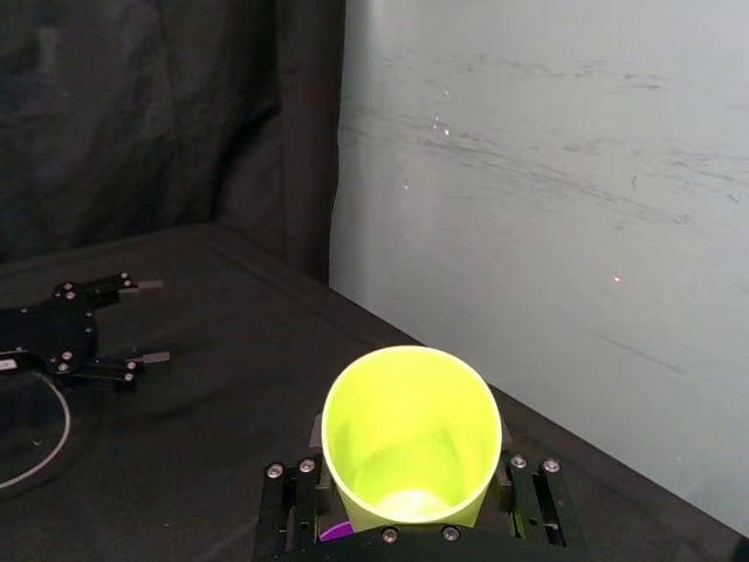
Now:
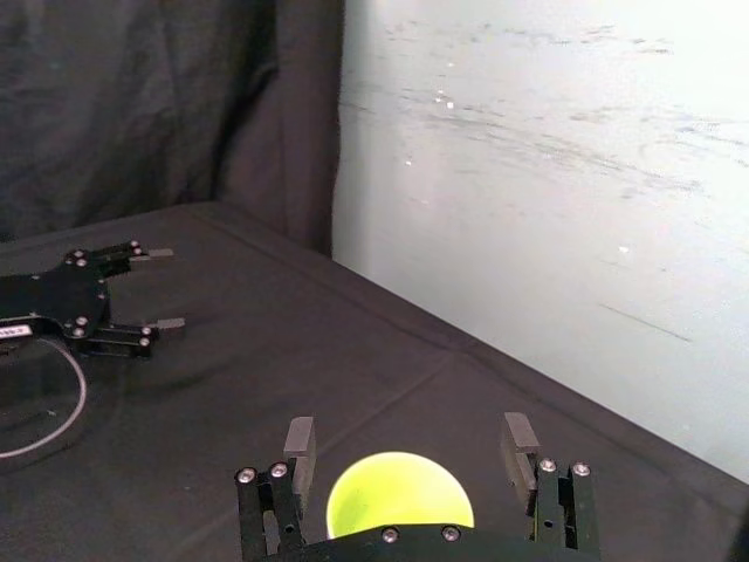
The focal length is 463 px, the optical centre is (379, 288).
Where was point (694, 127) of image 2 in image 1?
[685, 161]
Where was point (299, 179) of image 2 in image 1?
[297, 202]
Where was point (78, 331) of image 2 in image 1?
[63, 366]
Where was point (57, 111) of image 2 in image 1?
[60, 136]
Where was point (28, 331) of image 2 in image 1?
[14, 365]
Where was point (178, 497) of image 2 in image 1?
[159, 533]
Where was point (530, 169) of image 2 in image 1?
[525, 197]
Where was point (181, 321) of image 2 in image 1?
[167, 355]
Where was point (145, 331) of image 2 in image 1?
[130, 366]
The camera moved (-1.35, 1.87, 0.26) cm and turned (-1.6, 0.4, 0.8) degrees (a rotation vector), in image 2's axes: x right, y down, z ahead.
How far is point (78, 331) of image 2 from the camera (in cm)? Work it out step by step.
Same point in image 1: (63, 366)
Lens distortion: small
With the camera's turn undone = (63, 366) rotated by (1.6, -0.4, -0.8) degrees = (61, 358)
Parallax in y = 358 - 331 = 27 px
Pixels from centre = 358 - 288 = 70 px
Depth = (focal length × move down - pixels from centre × move ahead) / parallax = (463 × 1.87 - 70 × 0.26) / 27 = (865.81 - 18.2) / 27 = 847.61 / 27 = 31.4 cm
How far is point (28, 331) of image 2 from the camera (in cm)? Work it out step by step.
Same point in image 1: (14, 365)
Lens distortion: small
With the camera's turn undone = (14, 365) rotated by (1.6, -0.4, -0.8) degrees = (11, 357)
Parallax in y = 357 - 331 = 26 px
Pixels from centre = 357 - 288 = 69 px
Depth = (focal length × move down - pixels from centre × move ahead) / parallax = (463 × 1.87 - 69 × 0.26) / 26 = (865.81 - 17.94) / 26 = 847.87 / 26 = 32.6 cm
